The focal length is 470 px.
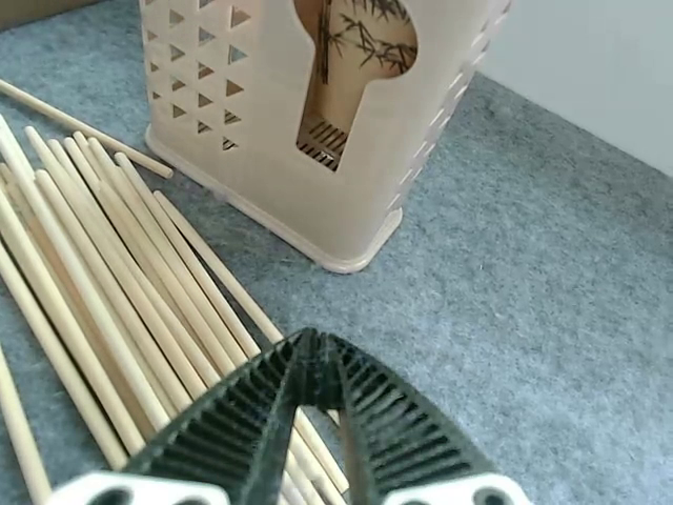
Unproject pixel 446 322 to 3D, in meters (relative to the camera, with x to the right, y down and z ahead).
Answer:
(0.050, 0.035, 0.242)

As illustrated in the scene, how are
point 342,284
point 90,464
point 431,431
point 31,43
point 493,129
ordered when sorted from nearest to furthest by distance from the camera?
1. point 431,431
2. point 90,464
3. point 342,284
4. point 31,43
5. point 493,129

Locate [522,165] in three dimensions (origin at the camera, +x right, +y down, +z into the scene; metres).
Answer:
(0.128, -0.065, 0.352)

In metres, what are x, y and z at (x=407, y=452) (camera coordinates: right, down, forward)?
(0.010, 0.034, 0.082)

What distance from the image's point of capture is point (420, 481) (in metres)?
0.08

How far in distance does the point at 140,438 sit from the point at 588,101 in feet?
1.35

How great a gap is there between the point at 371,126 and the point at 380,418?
0.12 metres

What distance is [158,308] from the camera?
194 mm

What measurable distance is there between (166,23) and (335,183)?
9.7 centimetres

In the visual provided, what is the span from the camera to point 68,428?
6.53 inches

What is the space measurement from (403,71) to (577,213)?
22.6cm

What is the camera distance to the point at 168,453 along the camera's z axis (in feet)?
0.26

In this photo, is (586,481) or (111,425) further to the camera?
(586,481)

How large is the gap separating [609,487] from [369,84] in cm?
20.0

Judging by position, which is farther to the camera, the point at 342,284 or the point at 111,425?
the point at 342,284

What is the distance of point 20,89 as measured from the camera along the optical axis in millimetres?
250

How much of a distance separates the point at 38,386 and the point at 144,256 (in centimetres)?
6.4

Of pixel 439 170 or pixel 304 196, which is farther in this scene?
pixel 439 170

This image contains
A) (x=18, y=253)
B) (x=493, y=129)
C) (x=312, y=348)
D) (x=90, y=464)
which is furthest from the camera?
(x=493, y=129)

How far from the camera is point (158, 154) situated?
0.25 meters

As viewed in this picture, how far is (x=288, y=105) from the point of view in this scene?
19.2 centimetres

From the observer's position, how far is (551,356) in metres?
0.25

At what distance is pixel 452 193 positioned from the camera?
12.14 inches
